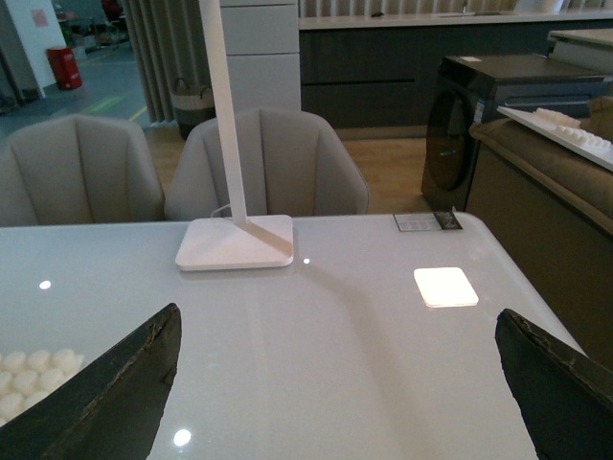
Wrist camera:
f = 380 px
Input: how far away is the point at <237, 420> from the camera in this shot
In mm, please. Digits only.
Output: 465
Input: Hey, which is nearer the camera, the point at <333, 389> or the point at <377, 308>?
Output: point at <333, 389>
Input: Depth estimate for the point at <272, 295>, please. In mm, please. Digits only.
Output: 655
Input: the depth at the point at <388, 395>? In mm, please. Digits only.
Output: 491
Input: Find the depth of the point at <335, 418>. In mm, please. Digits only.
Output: 466
